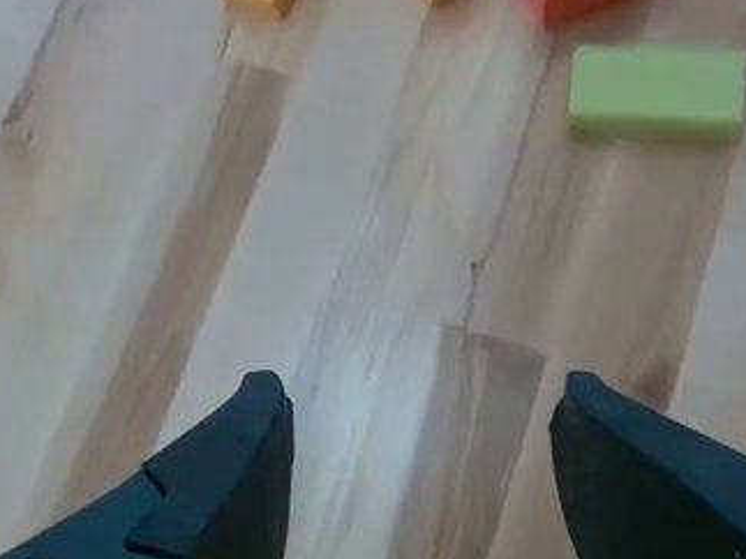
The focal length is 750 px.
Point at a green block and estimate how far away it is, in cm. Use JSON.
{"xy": [657, 91], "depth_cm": 27.2}
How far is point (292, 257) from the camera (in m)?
0.300
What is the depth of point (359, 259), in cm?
29.4
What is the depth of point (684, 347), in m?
0.262
